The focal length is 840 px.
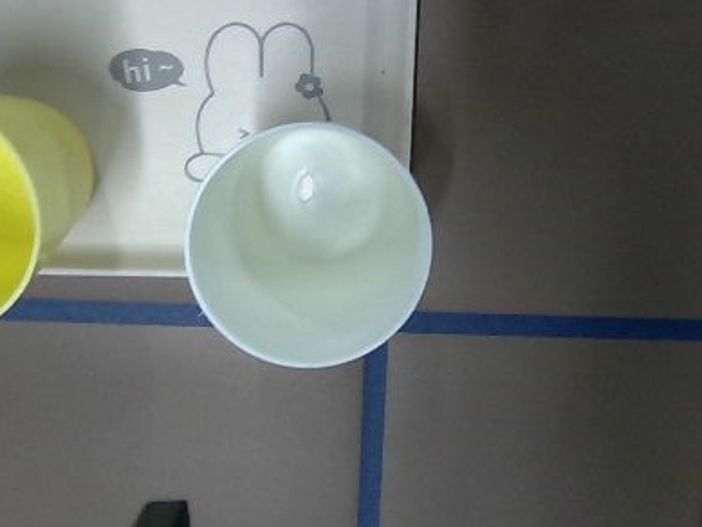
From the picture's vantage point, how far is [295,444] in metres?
0.37

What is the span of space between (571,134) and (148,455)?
22.7 centimetres

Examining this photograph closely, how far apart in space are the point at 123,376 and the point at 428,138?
16.4cm

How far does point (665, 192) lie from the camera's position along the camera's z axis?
1.098 ft

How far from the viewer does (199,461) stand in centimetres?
37.6

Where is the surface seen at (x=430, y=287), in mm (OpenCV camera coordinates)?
(33, 10, 350)

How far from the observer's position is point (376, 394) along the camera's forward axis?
1.197 feet

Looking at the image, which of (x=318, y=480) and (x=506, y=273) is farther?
(x=318, y=480)

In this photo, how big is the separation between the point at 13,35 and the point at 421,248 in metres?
0.18

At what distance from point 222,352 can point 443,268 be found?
0.328ft

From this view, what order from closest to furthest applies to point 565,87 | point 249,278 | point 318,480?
point 249,278
point 565,87
point 318,480

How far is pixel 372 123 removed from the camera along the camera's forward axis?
12.85 inches

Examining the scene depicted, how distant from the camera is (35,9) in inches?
12.46

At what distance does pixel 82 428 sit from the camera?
1.220 feet

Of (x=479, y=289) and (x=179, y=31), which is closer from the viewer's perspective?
(x=179, y=31)

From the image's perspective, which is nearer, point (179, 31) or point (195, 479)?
point (179, 31)

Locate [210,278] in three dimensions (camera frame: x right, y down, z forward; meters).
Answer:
(-0.045, 0.005, 0.274)

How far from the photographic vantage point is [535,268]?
1.134ft

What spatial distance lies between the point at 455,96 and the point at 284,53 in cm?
6.9

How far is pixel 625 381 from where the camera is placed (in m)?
0.36

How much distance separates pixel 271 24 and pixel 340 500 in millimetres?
209

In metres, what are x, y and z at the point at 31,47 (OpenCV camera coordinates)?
(-0.122, -0.082, 0.321)

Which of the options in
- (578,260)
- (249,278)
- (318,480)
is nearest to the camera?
(249,278)
